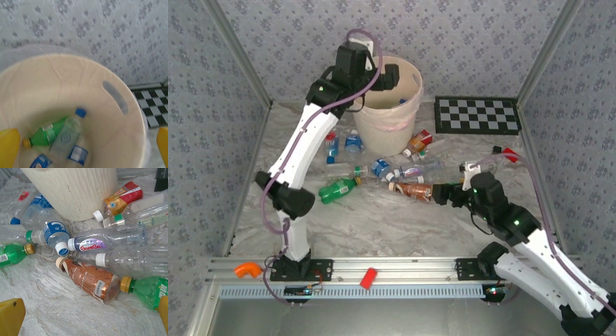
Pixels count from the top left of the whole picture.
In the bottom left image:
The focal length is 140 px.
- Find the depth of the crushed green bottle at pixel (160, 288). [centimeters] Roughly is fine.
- Its depth is about 21 cm.
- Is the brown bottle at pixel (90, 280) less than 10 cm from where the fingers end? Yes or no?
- No.
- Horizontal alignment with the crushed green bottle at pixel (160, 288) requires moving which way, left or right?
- That's right.
